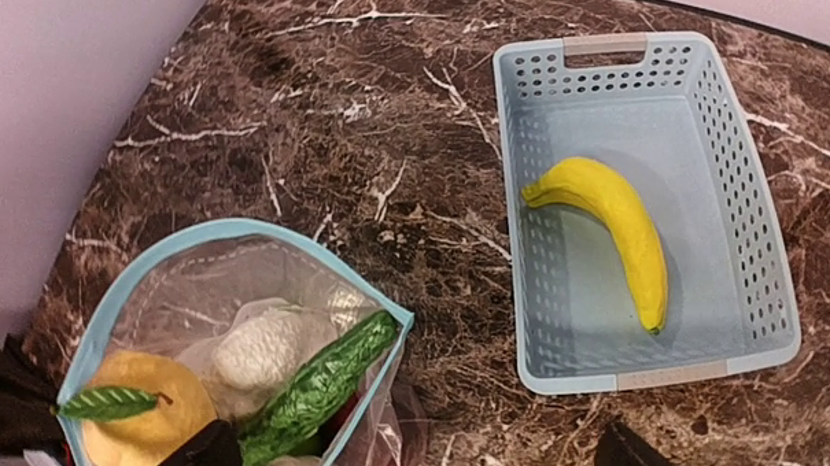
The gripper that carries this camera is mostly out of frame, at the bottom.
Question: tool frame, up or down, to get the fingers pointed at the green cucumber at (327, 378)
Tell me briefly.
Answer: You'd move down.

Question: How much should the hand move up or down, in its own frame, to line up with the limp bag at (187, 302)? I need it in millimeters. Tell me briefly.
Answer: Go 44 mm down.

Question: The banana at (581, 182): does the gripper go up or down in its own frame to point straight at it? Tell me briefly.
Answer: It's down.

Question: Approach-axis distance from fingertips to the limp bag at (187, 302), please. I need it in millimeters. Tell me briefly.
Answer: About 111 mm, forward only.

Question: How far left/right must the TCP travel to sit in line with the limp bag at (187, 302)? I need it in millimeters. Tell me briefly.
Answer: Maybe 116 mm to the left.

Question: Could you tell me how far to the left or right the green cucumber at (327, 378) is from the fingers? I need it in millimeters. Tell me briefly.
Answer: That's 40 mm to the left.

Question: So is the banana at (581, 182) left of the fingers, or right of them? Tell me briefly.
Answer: Going by the photo, right.

